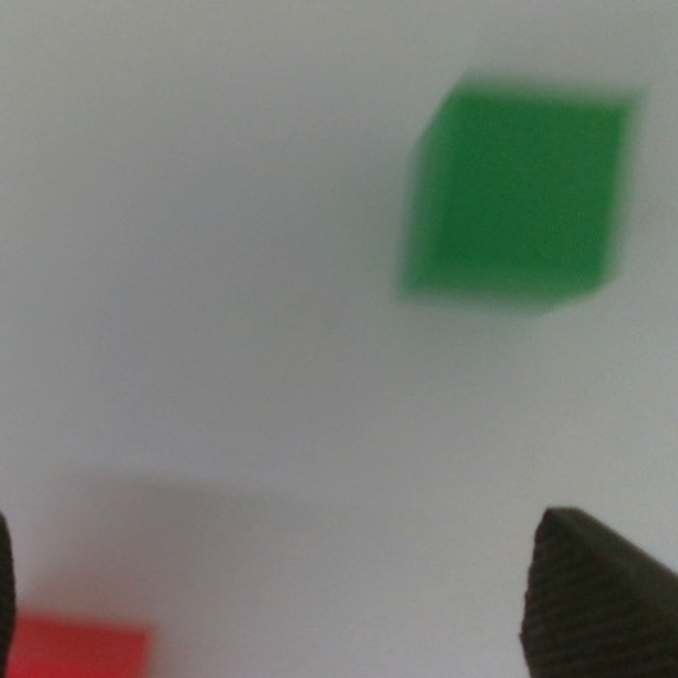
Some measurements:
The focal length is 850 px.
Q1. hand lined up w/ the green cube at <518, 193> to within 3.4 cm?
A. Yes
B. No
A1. B.

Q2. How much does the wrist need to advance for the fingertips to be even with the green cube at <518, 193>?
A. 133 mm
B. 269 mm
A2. A.

